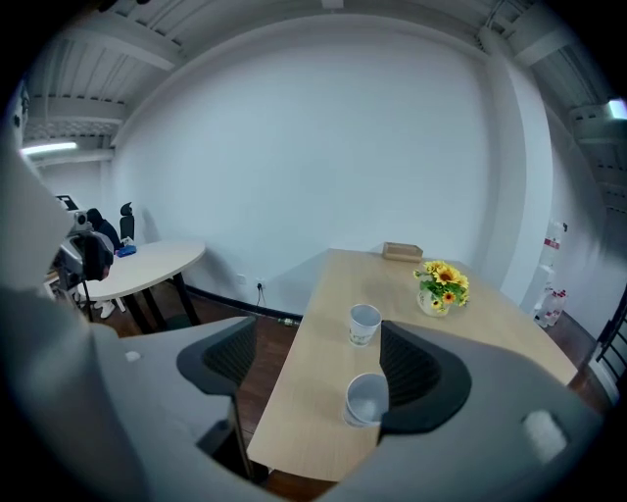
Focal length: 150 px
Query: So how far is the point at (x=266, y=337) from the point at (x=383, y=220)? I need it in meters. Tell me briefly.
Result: Looks like 1.257 m.
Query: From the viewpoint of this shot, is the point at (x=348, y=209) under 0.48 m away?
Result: Nope.
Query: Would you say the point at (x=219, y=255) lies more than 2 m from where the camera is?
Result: Nope.
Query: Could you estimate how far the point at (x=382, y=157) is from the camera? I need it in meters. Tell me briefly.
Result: Close to 0.748 m.
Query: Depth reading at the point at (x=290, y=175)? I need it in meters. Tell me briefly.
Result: 0.897 m from the camera.
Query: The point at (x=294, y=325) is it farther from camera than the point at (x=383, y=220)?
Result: Yep.
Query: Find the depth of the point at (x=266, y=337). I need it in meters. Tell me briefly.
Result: Estimated at 1.094 m.
